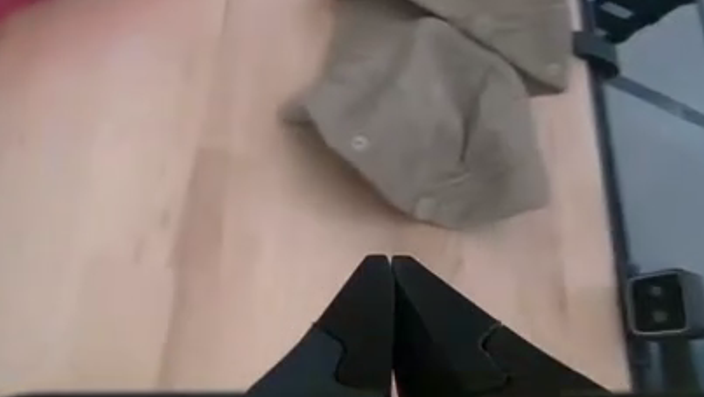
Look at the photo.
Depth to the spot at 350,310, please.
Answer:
Somewhere near 0.080 meters.
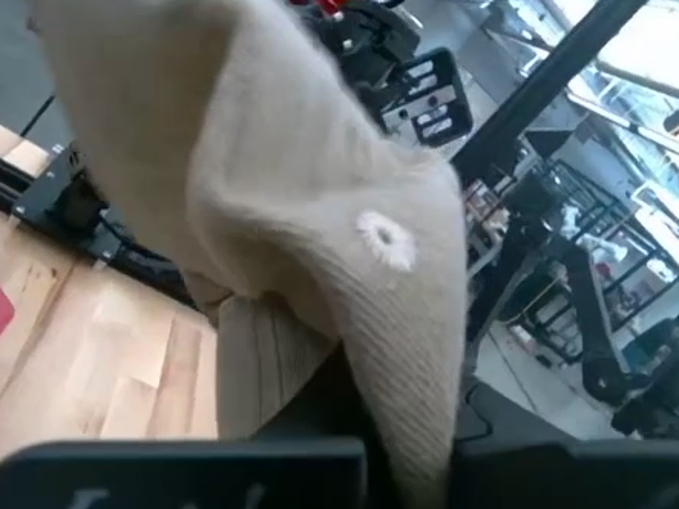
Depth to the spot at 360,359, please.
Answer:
Somewhere near 0.072 meters.
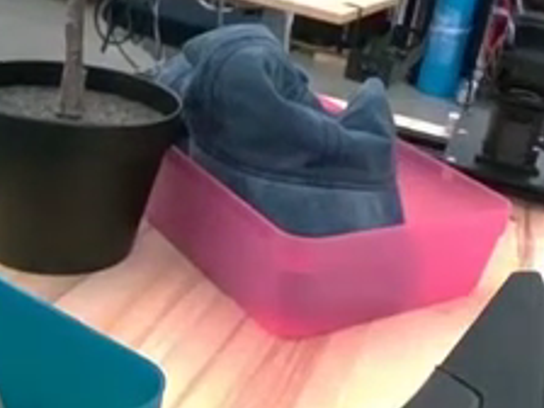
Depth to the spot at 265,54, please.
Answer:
Somewhere near 0.514 meters.
